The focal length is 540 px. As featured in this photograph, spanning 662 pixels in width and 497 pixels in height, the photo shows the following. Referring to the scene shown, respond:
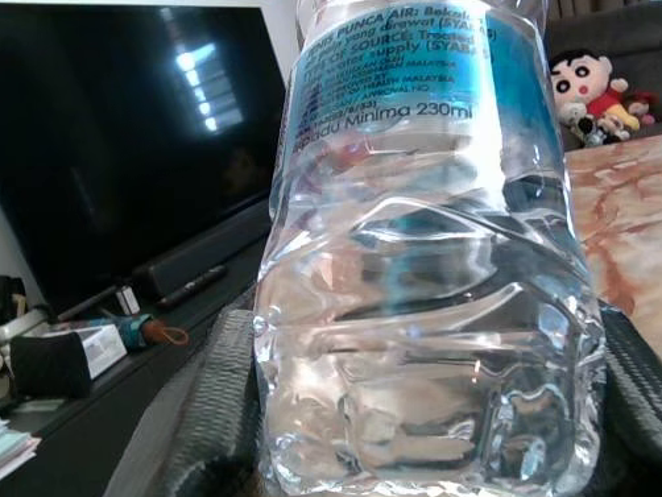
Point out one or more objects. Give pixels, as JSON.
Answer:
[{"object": "bottle", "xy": [430, 264]}]

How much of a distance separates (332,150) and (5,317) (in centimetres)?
118.8

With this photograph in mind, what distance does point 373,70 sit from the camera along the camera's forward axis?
8.5 centimetres

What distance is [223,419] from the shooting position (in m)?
0.062

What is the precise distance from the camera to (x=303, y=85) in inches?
3.79

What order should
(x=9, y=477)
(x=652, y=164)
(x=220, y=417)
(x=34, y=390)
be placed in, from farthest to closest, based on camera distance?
(x=34, y=390), (x=9, y=477), (x=652, y=164), (x=220, y=417)

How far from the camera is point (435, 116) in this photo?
78 millimetres

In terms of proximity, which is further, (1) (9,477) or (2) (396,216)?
(1) (9,477)

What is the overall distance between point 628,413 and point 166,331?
3.106ft

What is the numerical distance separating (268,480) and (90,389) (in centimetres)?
88.3

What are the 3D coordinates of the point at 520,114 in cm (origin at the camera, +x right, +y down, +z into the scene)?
(3.0, -2.1, 8.2)

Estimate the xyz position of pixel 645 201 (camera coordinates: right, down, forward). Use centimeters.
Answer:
(31.4, -4.8, 51.2)

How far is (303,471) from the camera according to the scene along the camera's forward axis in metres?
0.066

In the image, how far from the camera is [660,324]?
1.041ft

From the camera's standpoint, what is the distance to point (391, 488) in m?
0.065

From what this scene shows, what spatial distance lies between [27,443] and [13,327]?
413mm

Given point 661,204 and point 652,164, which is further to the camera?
point 652,164

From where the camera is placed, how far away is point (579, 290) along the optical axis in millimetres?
68
